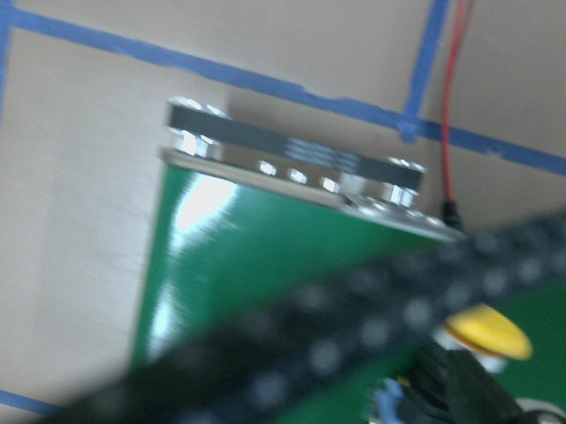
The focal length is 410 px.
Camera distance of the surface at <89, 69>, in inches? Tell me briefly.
The depth of the surface at <89, 69> is 9.3 in.
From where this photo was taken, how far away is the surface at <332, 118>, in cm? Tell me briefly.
In this image, the depth of the surface at <332, 118> is roughly 23.8 cm.
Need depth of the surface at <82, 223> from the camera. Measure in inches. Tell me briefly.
Looking through the camera, the surface at <82, 223> is about 9.9 in away.
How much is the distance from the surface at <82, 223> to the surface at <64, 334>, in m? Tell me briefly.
Between the surface at <82, 223> and the surface at <64, 334>, the distance is 0.075 m.
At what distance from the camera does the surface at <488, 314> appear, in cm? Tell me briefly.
In this image, the depth of the surface at <488, 314> is roughly 17.9 cm.
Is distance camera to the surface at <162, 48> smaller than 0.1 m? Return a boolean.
False
